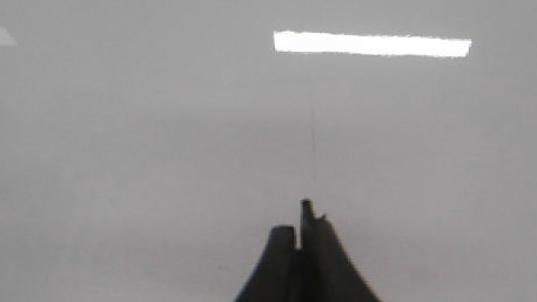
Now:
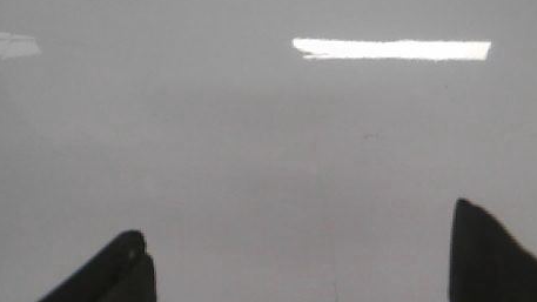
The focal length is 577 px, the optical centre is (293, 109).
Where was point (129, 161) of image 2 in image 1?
out of view
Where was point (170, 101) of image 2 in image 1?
out of view
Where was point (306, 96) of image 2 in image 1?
out of view
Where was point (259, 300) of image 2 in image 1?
[228, 151]
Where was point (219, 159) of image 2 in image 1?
out of view
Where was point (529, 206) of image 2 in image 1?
[532, 39]
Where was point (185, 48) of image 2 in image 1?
out of view
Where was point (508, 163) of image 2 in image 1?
out of view
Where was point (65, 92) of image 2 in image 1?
out of view
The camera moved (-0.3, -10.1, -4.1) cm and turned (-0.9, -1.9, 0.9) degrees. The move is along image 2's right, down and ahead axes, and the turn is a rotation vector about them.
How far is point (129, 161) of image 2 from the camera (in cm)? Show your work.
In image 1: out of view, so can't triangulate
Depth by eye ≈ 36.3 cm
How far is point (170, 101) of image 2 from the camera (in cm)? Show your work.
In image 1: out of view, so can't triangulate
Depth by eye ≈ 35.8 cm
